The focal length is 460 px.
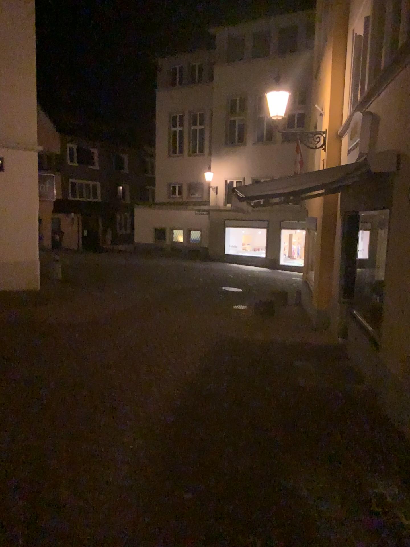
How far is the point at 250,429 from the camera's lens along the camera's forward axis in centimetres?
397

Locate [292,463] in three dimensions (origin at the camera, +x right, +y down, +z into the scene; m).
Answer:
(0.65, 1.44, 3.35)

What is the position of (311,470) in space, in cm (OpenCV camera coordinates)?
(77, 144, 326)

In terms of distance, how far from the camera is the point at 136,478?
3.09m

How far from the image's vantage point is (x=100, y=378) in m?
4.96

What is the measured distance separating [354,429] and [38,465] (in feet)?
8.50

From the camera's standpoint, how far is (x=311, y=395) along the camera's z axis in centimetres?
482

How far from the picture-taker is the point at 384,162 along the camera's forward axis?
4566 mm

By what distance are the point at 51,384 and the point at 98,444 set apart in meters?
1.34

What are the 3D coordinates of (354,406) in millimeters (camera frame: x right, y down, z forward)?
(1490, 1372, 4527)

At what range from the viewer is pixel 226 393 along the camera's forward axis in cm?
488

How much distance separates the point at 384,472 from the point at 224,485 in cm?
116

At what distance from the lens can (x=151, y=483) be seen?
3.05 metres

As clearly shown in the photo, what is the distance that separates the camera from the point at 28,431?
360 cm

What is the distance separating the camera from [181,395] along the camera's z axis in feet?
15.7
